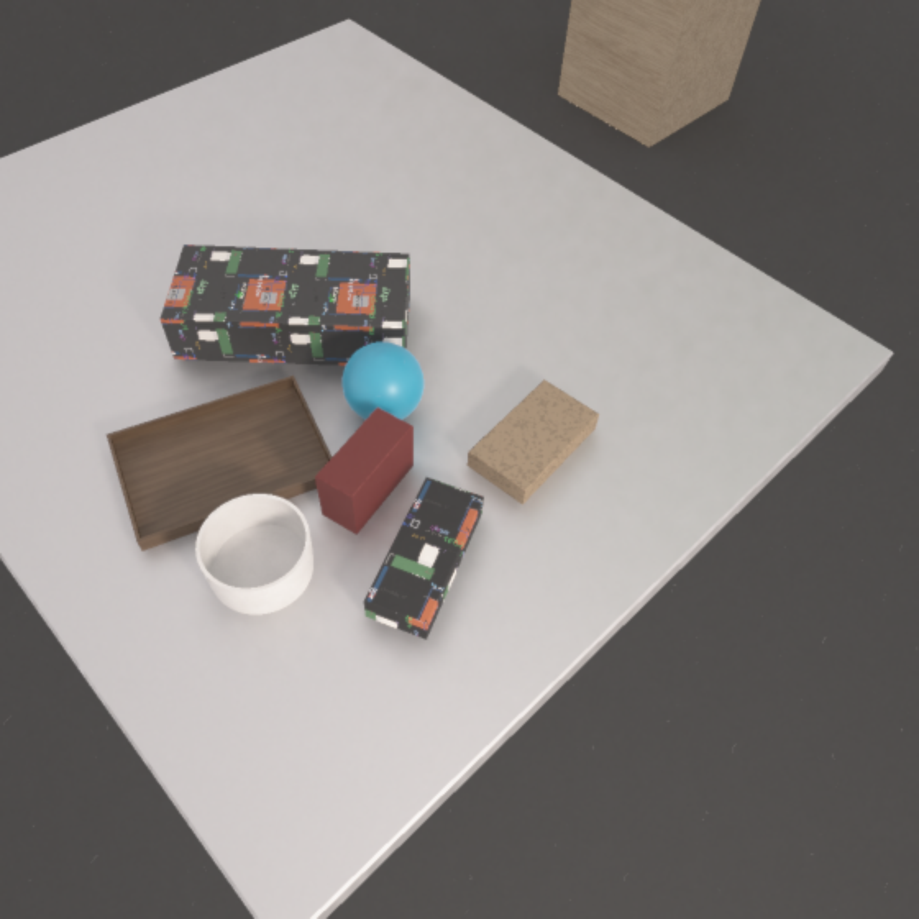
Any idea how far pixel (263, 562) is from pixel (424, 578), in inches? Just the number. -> 4.9
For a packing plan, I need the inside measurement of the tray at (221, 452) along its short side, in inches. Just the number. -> 4.1
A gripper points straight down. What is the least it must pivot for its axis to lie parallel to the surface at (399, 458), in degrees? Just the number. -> 0
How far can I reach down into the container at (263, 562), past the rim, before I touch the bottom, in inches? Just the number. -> 1.4
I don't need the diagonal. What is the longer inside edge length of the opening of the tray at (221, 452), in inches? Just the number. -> 5.9
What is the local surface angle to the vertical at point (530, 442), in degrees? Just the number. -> 90
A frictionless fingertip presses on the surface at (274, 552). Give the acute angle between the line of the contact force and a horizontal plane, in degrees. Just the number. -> 90
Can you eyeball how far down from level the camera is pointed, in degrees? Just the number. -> 54
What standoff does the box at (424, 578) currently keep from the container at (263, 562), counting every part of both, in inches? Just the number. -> 1.9
